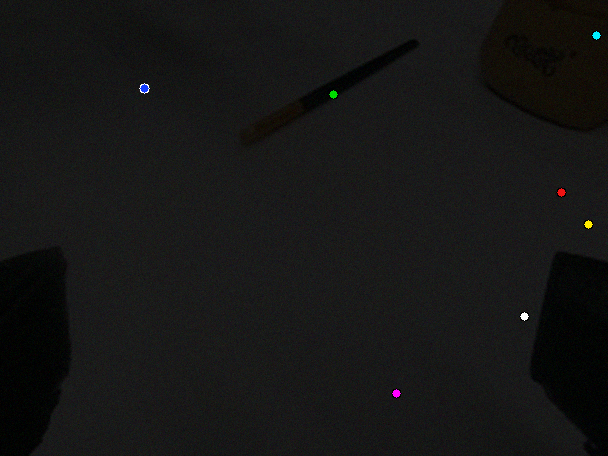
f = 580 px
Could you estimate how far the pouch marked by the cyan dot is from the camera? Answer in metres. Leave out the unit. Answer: 0.275
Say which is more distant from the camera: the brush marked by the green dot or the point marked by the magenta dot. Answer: brush marked by the green dot
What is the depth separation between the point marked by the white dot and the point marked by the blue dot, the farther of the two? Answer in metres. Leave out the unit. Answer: 0.129
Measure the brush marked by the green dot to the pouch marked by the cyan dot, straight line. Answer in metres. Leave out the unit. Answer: 0.127
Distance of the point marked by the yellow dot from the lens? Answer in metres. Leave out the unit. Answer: 0.254
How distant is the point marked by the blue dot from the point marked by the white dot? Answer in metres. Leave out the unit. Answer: 0.248
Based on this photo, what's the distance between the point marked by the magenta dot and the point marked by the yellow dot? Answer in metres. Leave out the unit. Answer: 0.120
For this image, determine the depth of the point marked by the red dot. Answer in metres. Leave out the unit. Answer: 0.269
